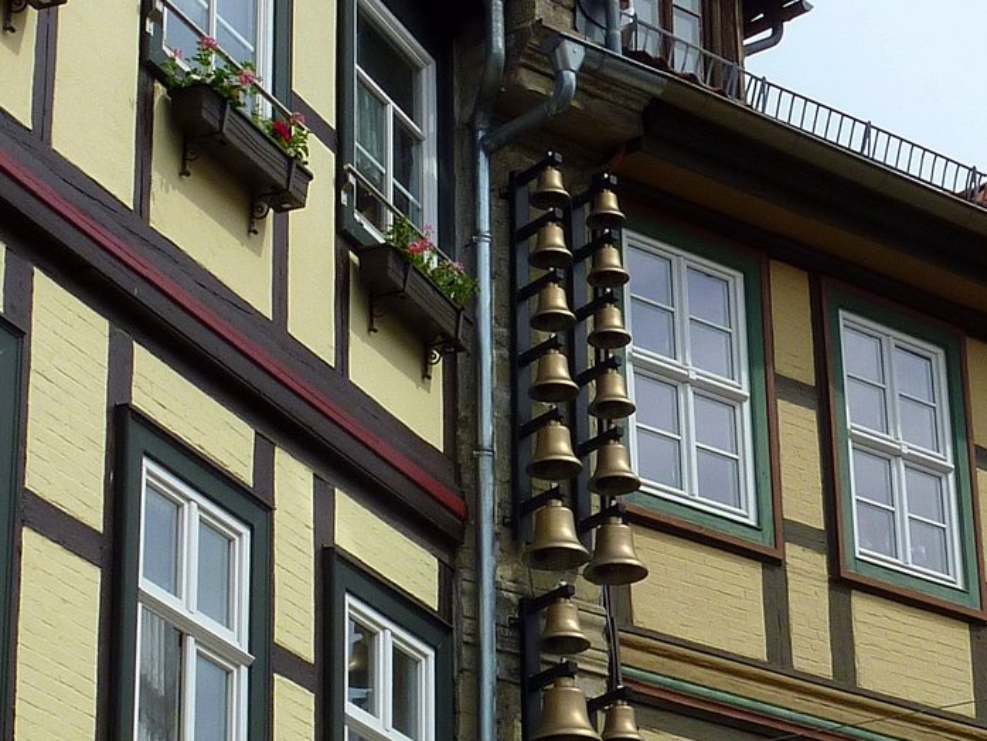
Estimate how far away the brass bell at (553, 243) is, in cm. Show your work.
Edge pixels: (549, 216), (549, 270)
Real span ≈ 25.2 cm
Span in pixels = 270 − 216 = 54 px
Focal length ≈ 2850 px
Depth = focal length × real span / span in pixels = 2850 × 25.2 / 54 = 1330.0 cm
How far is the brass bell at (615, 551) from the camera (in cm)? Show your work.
Edge pixels: (614, 515), (614, 587)
Real span ≈ 32.5 cm
Span in pixels = 587 − 515 = 72 px
Depth = focal length × real span / span in pixels = 2850 × 32.5 / 72 = 1286.5 cm
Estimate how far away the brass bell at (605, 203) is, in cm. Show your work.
Edge pixels: (604, 175), (604, 231)
Real span ≈ 26.9 cm
Span in pixels = 231 − 175 = 56 px
Depth = focal length × real span / span in pixels = 2850 × 26.9 / 56 = 1369.0 cm
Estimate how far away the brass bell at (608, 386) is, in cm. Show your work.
Edge pixels: (612, 358), (612, 421)
Real span ≈ 29.4 cm
Span in pixels = 421 − 358 = 63 px
Depth = focal length × real span / span in pixels = 2850 × 29.4 / 63 = 1330.0 cm
